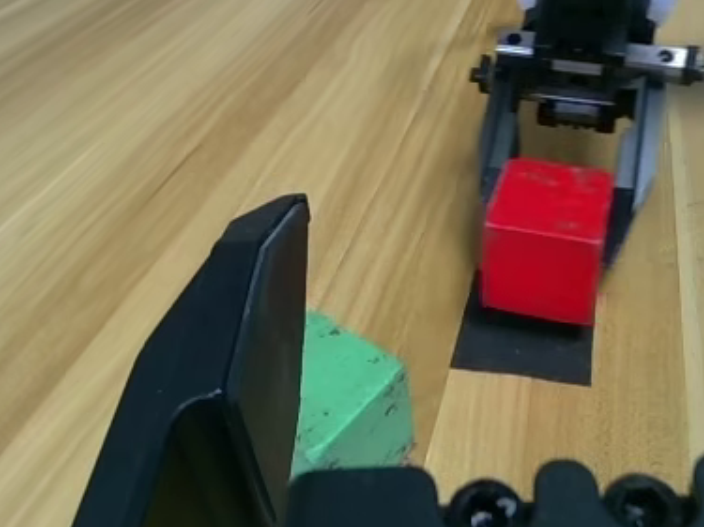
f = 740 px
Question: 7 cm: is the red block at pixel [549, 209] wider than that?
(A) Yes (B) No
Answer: (B)

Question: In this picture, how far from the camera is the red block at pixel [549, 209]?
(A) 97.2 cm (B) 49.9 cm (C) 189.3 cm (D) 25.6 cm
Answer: (D)

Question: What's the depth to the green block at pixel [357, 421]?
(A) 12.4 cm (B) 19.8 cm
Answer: (B)

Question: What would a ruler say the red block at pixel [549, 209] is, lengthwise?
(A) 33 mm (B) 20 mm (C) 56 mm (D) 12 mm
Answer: (C)

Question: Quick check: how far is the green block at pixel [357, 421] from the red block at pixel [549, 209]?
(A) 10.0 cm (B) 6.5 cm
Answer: (A)

